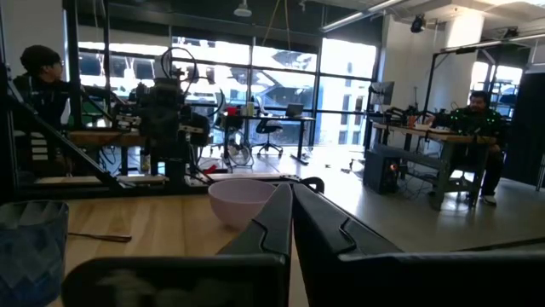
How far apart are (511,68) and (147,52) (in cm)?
574.0

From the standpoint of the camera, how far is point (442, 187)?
307.2 centimetres

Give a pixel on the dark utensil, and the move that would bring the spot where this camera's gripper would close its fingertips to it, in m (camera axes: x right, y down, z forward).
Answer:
(98, 236), offset (-0.326, 0.136, 0.393)

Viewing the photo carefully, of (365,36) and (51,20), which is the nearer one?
(51,20)

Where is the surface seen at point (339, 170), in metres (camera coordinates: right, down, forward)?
(1.102, 0.296, 4.515)

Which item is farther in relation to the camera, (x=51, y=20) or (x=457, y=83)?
(x=457, y=83)

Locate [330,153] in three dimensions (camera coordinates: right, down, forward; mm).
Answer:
(1080, 23, 5064)

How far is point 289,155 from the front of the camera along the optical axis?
16.472 ft

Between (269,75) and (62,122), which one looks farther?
(269,75)

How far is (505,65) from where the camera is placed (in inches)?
175.82

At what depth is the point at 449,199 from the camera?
347.7 cm

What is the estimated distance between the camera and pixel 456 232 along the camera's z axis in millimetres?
2575

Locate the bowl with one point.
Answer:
(243,200)

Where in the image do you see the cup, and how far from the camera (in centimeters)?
(30,247), 31.3 centimeters

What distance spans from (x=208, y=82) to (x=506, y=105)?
464.5 cm

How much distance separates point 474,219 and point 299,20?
12.592ft

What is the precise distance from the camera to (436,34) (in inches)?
194.14

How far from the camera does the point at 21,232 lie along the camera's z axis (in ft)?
0.998

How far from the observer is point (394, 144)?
3986mm

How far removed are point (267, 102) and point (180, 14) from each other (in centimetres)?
193.7
